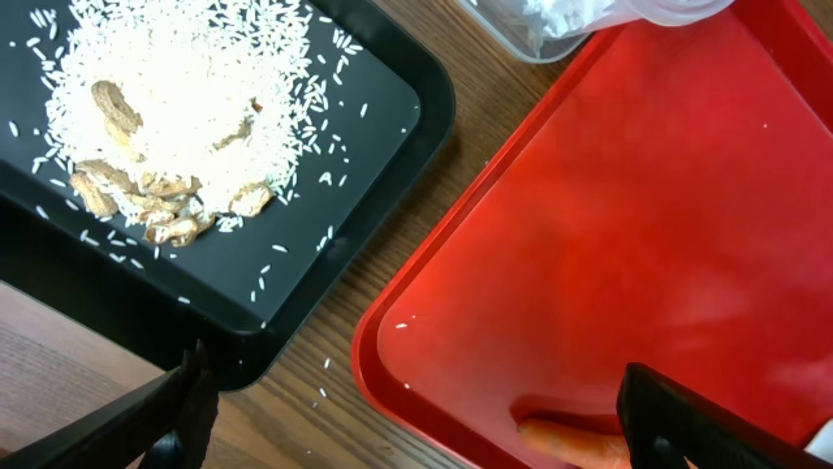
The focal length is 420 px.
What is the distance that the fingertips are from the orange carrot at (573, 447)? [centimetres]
Looks like 21.7 cm.
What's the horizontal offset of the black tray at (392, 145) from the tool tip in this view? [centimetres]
1.2 cm left, roughly.
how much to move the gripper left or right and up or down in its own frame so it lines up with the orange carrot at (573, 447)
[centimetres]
It's 9.8 cm right and 16.2 cm down in the gripper's frame.
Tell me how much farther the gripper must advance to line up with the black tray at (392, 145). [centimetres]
It's 14.4 cm.
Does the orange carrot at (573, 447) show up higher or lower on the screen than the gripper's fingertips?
The orange carrot at (573, 447) is lower in the image.
